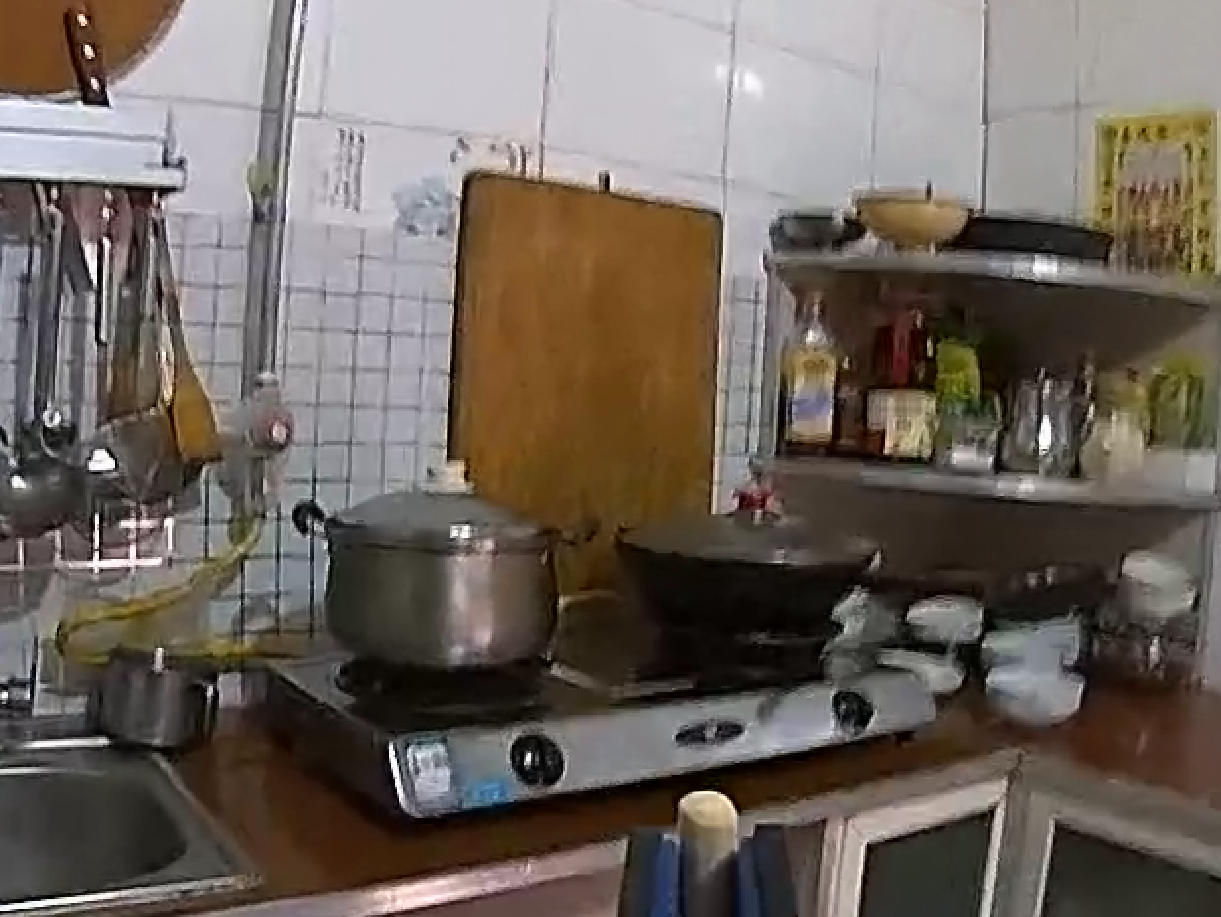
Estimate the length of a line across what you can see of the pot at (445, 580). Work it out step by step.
Real size ≈ 25.0 cm
Opposite edges: (326, 606), (558, 542)
Size in the image = √((558 − 326)² + (606 − 542)²) = 241 px
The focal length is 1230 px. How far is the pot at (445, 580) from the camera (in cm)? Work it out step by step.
Distance = focal length × real size / size in the image = 1230 × 25.0 / 241 = 127.6 cm
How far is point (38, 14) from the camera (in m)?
1.145
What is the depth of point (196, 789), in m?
1.141
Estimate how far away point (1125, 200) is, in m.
1.965
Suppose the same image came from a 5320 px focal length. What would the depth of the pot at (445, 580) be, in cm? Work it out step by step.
Distance = focal length × real size / size in the image = 5320 × 25.0 / 241 = 551.9 cm
